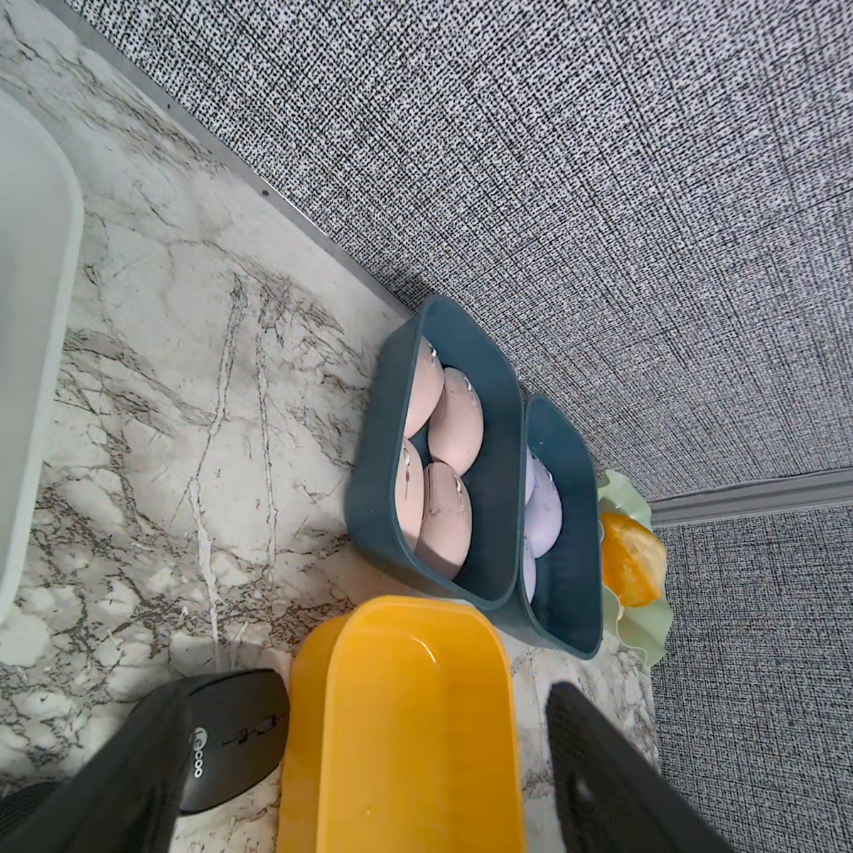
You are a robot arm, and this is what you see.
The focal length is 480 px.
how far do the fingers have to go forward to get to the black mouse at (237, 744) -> About 9 cm along the axis.
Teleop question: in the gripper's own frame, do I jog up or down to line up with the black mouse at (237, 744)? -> You'd move down.
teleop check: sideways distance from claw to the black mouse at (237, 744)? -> About 6 cm left, I think.
